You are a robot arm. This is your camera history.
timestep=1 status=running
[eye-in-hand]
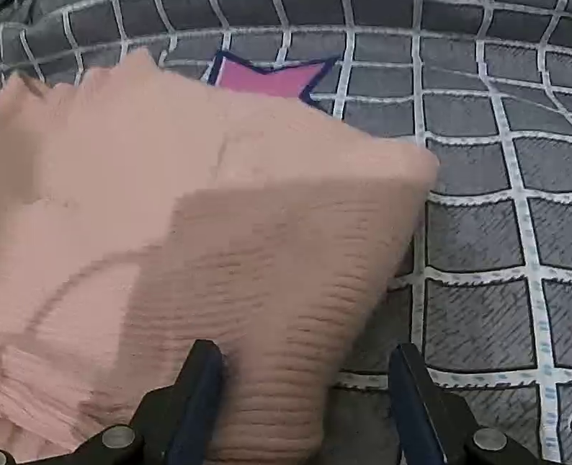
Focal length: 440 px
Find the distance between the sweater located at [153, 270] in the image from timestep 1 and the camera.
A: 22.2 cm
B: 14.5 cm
B
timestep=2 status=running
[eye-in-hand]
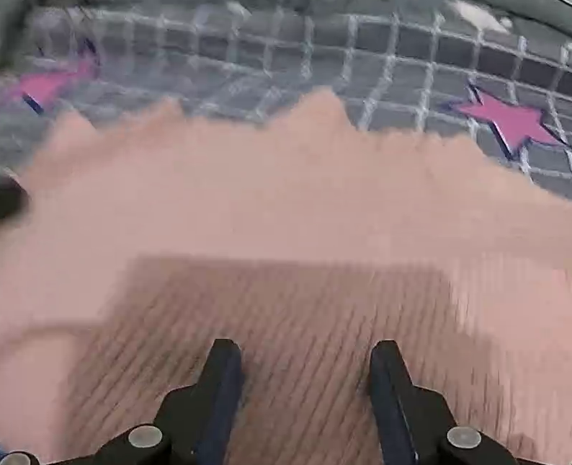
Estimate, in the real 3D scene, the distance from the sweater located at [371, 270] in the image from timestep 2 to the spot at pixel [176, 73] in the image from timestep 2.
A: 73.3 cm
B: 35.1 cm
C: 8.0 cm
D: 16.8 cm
B
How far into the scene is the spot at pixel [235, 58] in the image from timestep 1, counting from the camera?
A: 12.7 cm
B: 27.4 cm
B
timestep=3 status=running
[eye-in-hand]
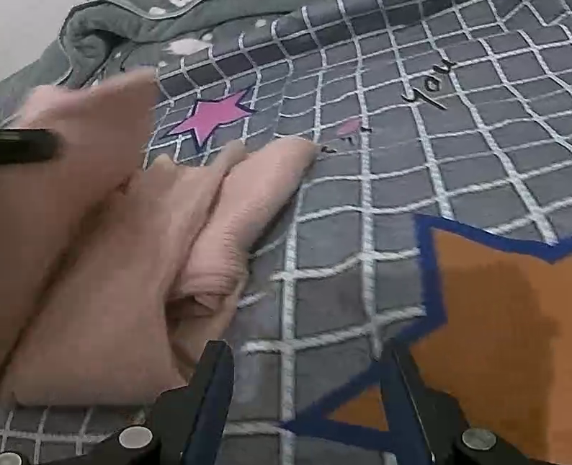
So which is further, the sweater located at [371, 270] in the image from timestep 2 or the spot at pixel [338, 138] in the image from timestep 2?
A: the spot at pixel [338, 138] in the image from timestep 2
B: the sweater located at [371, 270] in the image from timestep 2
A
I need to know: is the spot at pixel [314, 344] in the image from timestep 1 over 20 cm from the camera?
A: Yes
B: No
B
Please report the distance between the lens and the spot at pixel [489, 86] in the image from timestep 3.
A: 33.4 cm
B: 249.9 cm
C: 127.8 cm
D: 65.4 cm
A
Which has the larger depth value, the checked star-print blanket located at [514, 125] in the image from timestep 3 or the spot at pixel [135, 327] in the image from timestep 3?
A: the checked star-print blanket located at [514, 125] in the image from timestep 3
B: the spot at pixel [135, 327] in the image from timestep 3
A
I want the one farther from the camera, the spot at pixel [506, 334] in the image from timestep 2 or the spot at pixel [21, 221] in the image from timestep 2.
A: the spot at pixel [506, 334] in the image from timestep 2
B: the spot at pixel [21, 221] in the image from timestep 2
B
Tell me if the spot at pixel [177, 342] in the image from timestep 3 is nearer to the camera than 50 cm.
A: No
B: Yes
B
